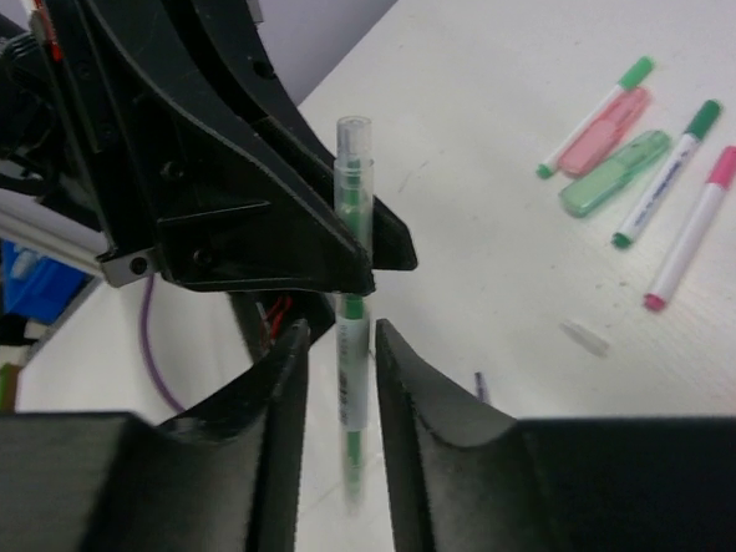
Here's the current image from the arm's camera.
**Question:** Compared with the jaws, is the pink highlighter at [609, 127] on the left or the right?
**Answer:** For the pink highlighter at [609, 127], it's right.

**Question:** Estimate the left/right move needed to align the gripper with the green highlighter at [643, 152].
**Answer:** 22.0 cm to the right or so.

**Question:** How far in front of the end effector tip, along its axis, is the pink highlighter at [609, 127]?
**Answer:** I'd say 24.2 cm.

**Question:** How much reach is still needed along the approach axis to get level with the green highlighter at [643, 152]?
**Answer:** Looks like 20.9 cm.

